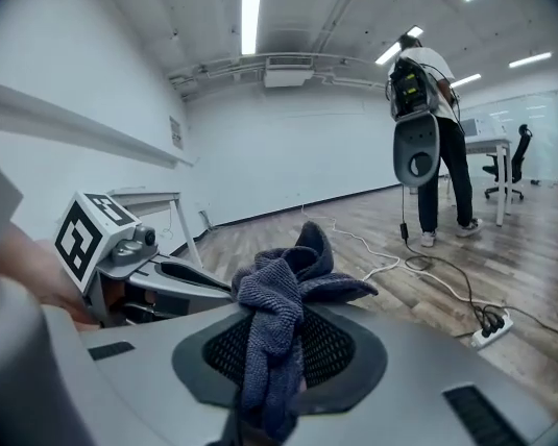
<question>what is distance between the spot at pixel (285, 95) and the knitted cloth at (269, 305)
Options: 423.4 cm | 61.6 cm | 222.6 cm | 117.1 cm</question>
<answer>423.4 cm</answer>
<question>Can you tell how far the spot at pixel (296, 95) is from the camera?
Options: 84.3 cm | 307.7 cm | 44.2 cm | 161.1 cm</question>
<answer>307.7 cm</answer>
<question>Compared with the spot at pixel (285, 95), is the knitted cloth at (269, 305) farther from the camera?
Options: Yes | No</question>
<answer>No</answer>
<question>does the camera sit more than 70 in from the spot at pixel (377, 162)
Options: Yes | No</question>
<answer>Yes</answer>
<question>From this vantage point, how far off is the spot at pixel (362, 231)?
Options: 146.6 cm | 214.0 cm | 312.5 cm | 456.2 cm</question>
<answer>146.6 cm</answer>
